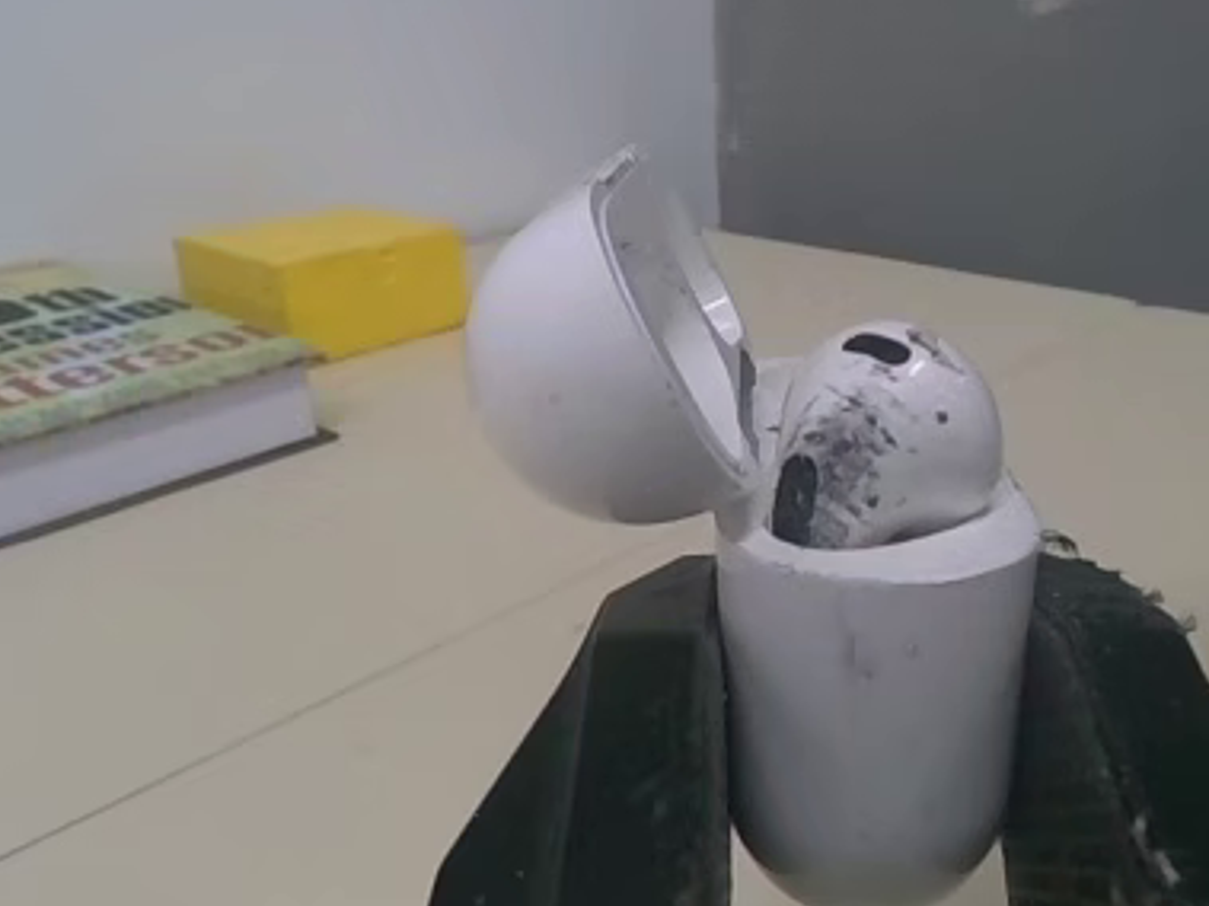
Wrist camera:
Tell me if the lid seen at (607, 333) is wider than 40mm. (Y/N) N.
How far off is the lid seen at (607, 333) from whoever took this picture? Roughly 0.07m.
